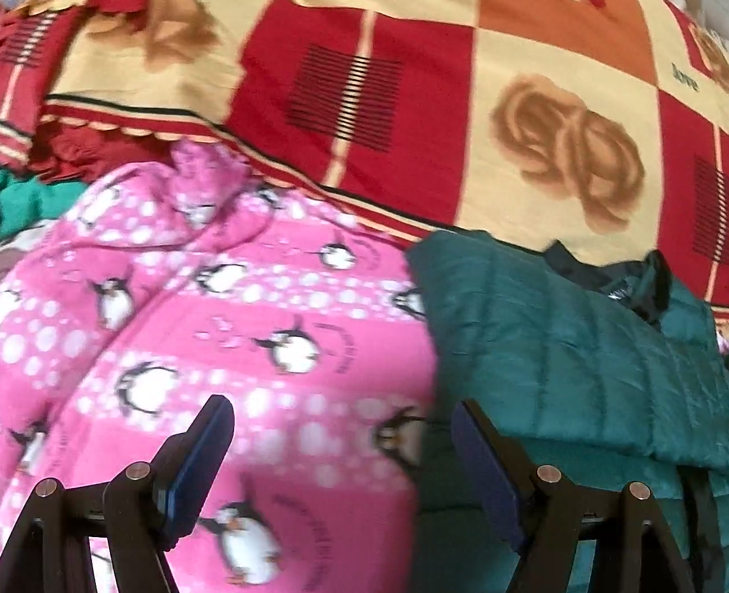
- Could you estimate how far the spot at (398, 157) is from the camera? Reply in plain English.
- From the lens, the spot at (398, 157) is about 0.356 m away.
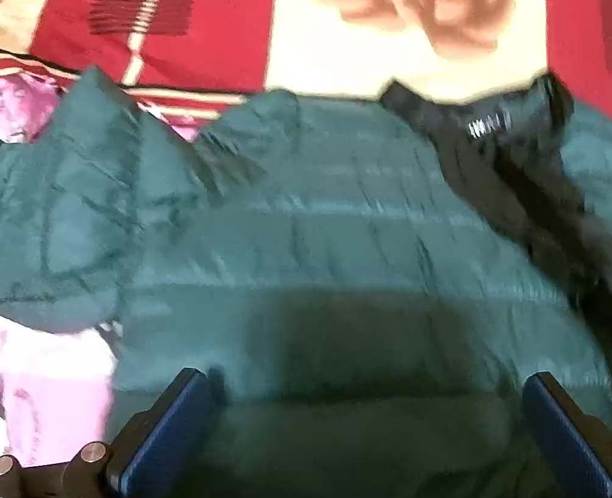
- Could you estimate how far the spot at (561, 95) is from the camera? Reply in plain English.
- From the lens, the spot at (561, 95) is about 0.270 m away.
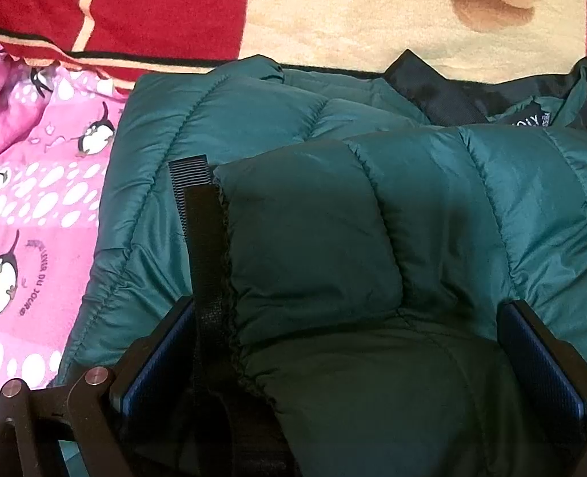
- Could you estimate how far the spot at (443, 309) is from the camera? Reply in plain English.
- From the lens, the spot at (443, 309) is about 0.101 m away.
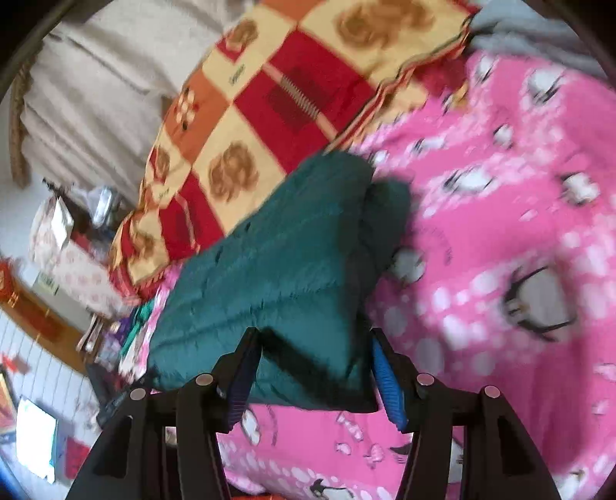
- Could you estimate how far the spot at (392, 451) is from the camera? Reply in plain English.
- From the lens, the spot at (392, 451) is about 0.114 m away.
